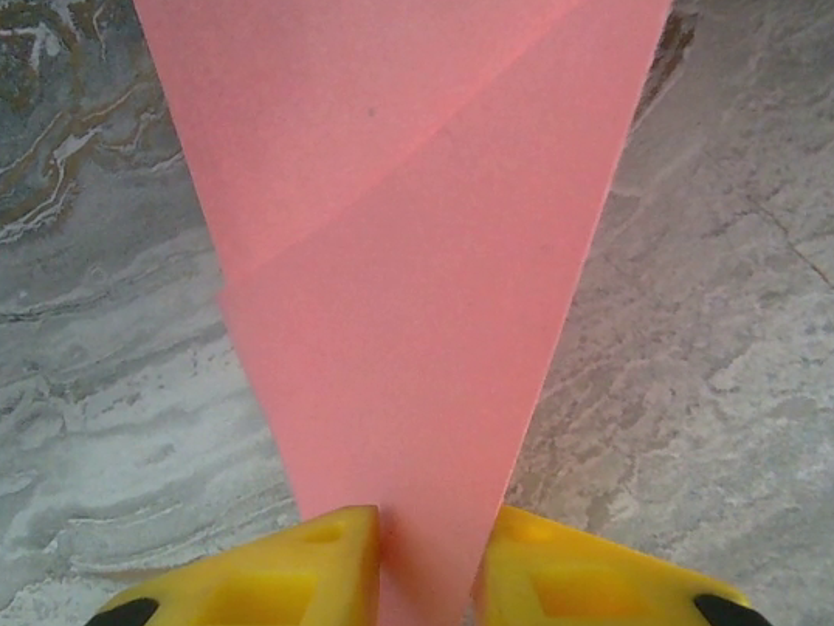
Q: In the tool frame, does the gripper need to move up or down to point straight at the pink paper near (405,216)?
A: Up
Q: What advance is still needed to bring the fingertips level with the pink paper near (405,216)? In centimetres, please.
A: ~4.0 cm
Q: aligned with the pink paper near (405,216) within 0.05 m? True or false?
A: True
